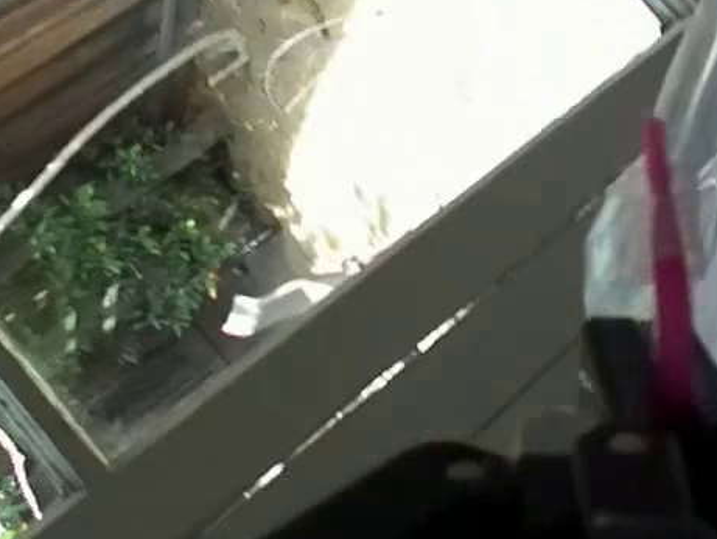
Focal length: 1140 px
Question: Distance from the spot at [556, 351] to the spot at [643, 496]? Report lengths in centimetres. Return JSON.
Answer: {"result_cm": 45.7}

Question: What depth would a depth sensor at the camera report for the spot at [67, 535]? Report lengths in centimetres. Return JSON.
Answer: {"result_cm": 49.0}

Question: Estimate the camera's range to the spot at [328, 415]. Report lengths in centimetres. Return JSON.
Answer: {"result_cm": 52.9}

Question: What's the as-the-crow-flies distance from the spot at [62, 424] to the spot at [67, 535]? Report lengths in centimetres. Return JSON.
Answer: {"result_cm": 6.4}

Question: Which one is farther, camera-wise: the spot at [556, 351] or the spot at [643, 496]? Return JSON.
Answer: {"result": "spot at [556, 351]"}

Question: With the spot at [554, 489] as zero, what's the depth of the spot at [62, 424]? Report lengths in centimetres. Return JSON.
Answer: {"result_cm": 41.5}

